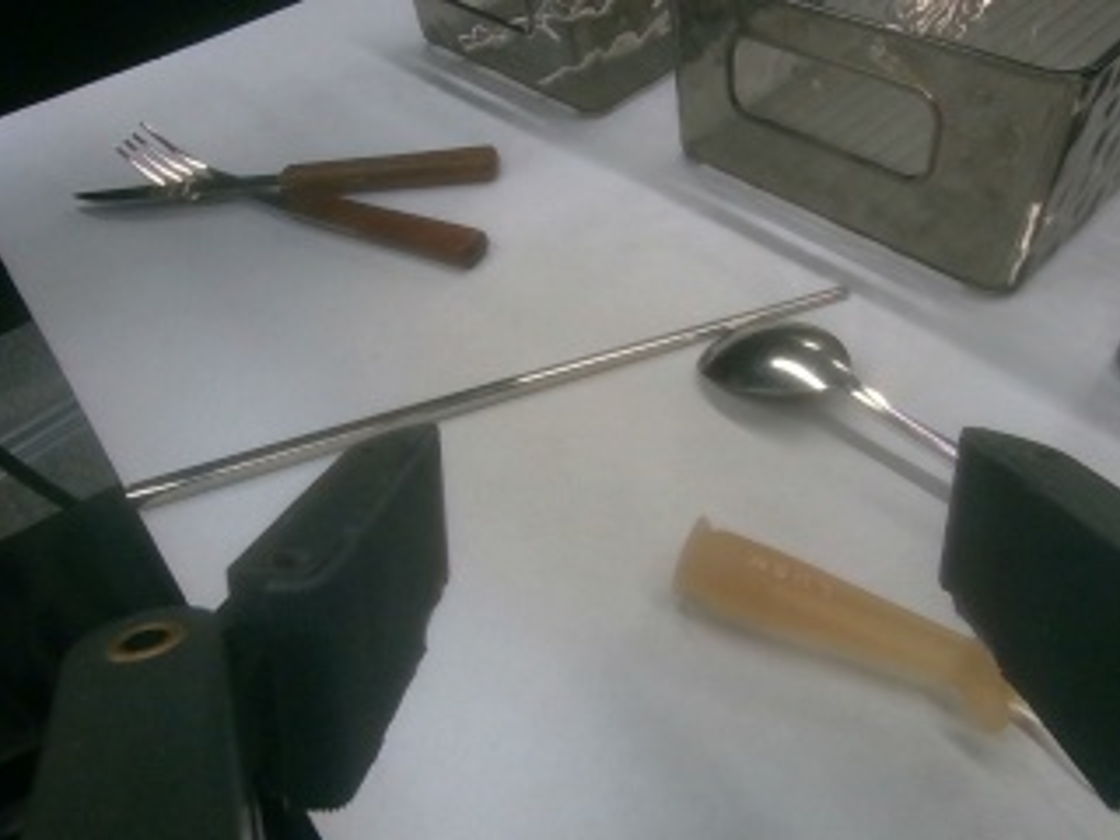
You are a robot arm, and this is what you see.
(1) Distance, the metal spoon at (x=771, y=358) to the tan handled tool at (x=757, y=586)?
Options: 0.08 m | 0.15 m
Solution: 0.08 m
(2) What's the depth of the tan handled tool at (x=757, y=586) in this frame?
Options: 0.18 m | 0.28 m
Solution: 0.18 m
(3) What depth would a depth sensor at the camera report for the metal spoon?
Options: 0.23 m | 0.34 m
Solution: 0.23 m
